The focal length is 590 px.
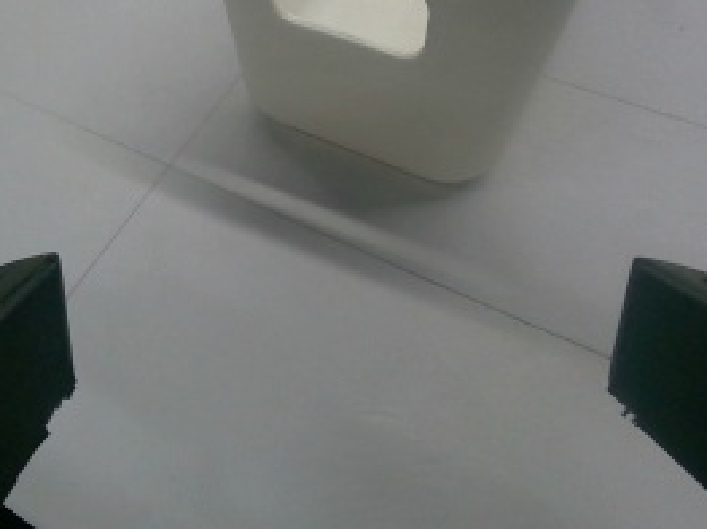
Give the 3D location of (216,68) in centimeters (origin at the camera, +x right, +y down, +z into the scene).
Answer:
(-5.2, -7.4, 21.4)

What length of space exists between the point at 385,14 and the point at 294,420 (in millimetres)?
158

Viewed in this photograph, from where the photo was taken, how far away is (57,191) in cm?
18.8

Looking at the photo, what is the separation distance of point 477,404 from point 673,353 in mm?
81

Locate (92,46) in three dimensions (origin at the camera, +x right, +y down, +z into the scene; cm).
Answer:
(-10.3, -8.6, 21.8)

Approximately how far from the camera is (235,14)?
6.27 inches

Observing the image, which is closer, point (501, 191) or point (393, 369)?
point (393, 369)

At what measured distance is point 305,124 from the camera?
192 millimetres

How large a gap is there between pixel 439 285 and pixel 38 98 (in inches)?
6.37

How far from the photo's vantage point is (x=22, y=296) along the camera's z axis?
74mm

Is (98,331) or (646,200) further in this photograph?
(646,200)

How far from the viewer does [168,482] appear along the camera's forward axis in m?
0.150

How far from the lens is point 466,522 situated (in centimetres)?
15.0

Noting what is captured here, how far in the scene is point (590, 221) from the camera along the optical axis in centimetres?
19.3

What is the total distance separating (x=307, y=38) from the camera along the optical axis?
15.5 centimetres

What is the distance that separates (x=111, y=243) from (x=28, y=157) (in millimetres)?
51

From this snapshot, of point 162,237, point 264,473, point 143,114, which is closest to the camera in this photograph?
point 264,473
